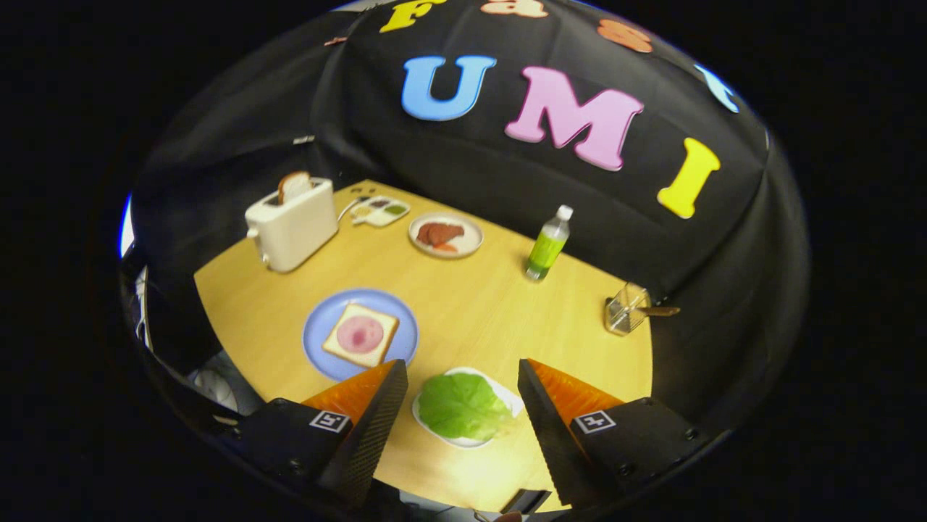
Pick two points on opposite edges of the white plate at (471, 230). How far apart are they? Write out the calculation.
Real size ≈ 20.3 cm
Edges: (408, 235), (483, 235)
Size in the image = 483 - 408 = 75 px
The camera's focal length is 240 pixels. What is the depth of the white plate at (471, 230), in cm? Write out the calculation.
Distance = focal length * real size / size in the image = 240 * 20.3 / 75 = 65.0 cm
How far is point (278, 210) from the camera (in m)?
0.341
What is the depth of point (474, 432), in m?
0.252
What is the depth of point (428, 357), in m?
0.357
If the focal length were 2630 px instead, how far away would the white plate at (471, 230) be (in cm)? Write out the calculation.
Distance = focal length * real size / size in the image = 2630 * 20.3 / 75 = 711.9 cm
